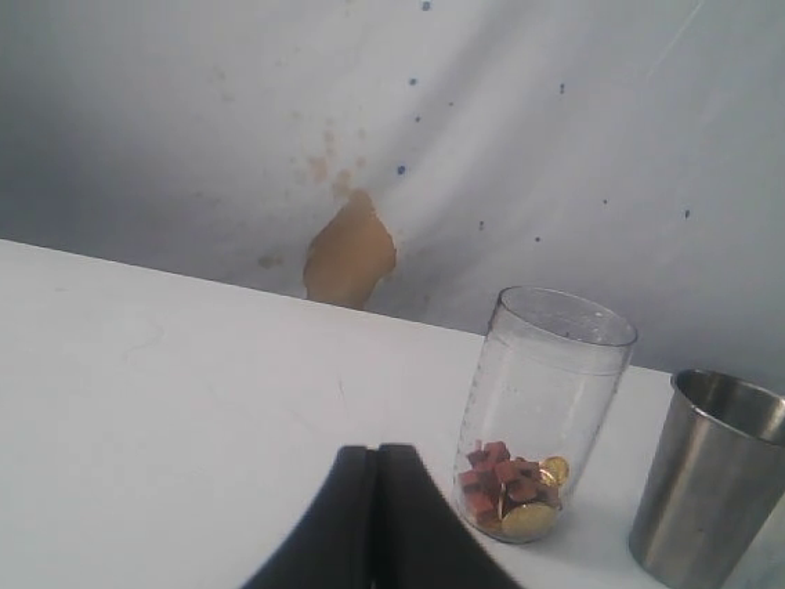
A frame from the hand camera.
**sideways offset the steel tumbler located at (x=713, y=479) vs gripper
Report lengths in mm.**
Taken left-right from the claw, the steel tumbler located at (x=713, y=479) is located 200 mm to the right.

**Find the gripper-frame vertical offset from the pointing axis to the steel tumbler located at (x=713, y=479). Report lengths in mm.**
In gripper coordinates, the vertical correction needed to align with the steel tumbler located at (x=713, y=479) is 165 mm down.

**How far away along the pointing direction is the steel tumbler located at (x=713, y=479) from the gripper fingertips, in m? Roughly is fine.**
The remaining forward travel before the fingers are even with the steel tumbler located at (x=713, y=479) is 0.24 m.

